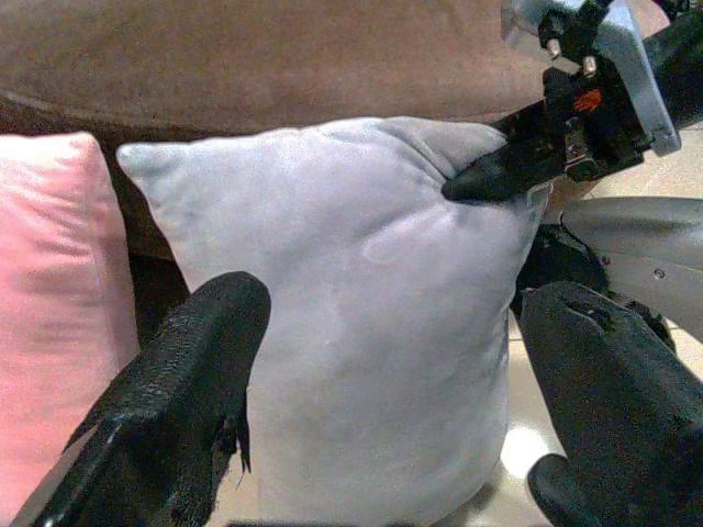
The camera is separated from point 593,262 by 324 mm.
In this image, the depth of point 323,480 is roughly 337 mm.
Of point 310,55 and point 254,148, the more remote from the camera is point 310,55.
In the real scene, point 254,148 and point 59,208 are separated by 159 mm, point to point.
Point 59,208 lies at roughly 306 mm from the camera.
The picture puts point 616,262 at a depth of 311 mm.
